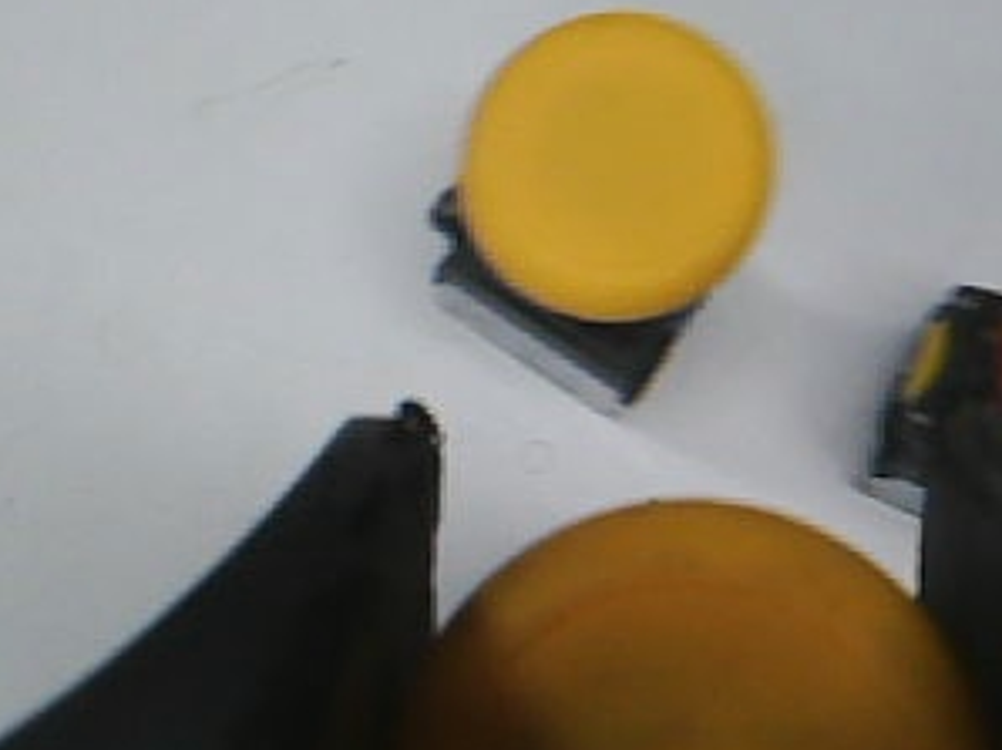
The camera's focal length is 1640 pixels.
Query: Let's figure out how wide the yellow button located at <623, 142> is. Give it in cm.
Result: That'd be about 3.7 centimetres.
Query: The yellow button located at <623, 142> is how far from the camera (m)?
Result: Roughly 0.195 metres from the viewpoint.
